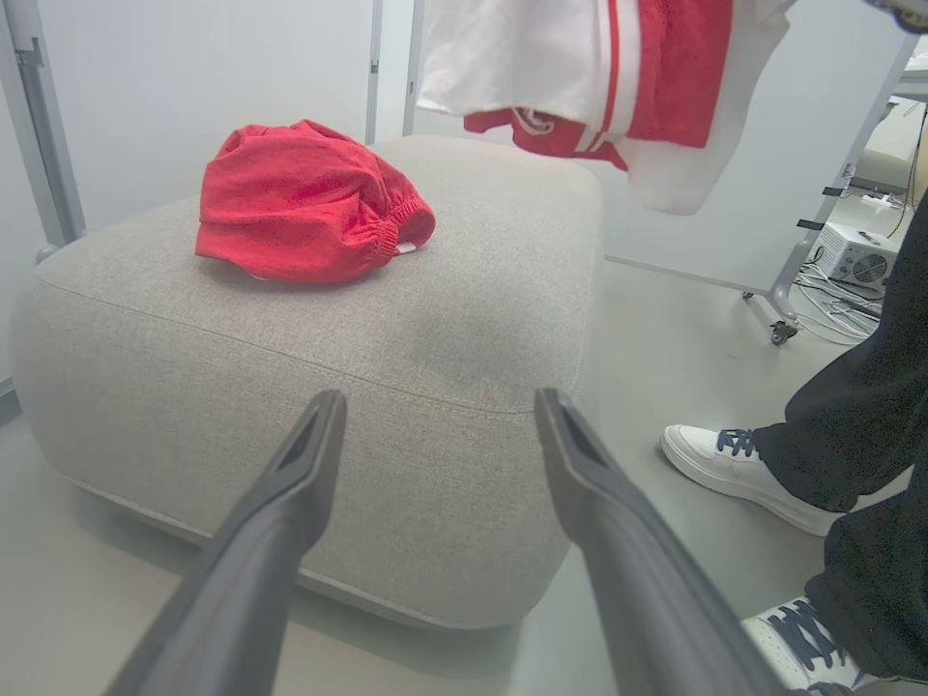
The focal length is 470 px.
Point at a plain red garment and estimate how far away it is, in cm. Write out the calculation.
Position in the image: (312, 209)
Opposite edges: (202, 190), (432, 214)
Span in the image = sqrt((432 - 202)**2 + (214 - 190)**2) = 231 px
Physical span ~ 18.9 cm
Depth = focal length * physical span / span in the image = 470 * 18.9 / 231 = 38.5 cm
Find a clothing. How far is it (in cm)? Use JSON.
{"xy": [896, 615], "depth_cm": 41.3}
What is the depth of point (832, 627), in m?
0.46
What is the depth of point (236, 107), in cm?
94.0
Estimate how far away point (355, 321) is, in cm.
35.9
